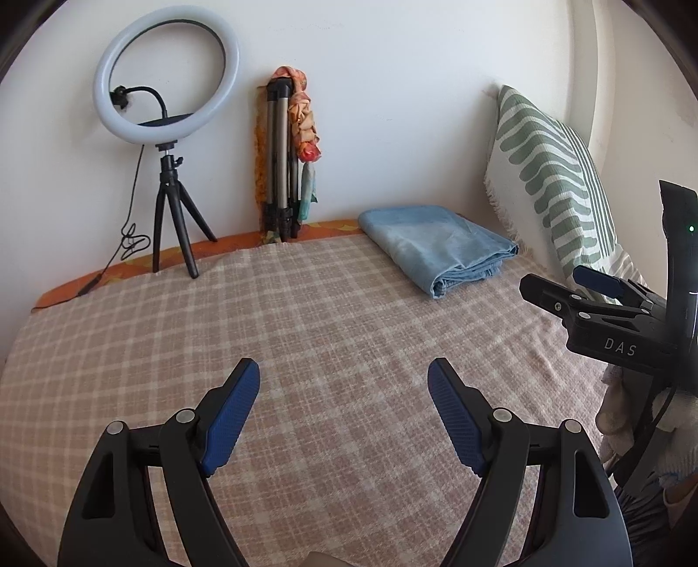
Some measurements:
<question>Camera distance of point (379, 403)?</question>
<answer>~9.9 in</answer>
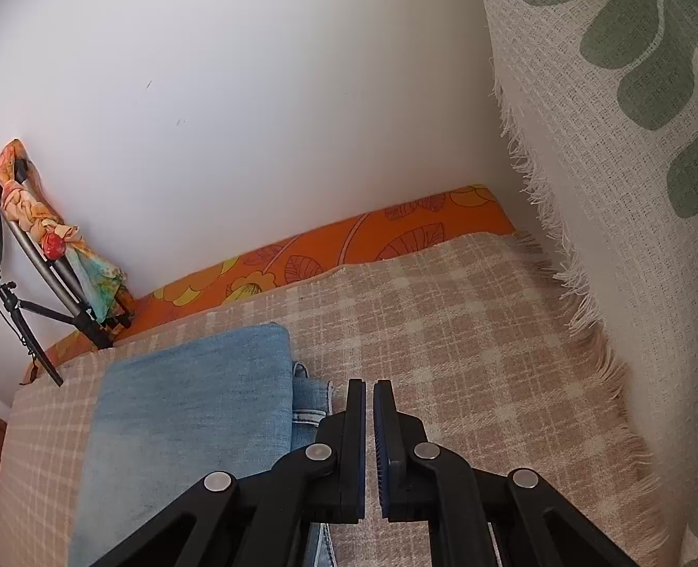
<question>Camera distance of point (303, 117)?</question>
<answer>~11.0 in</answer>
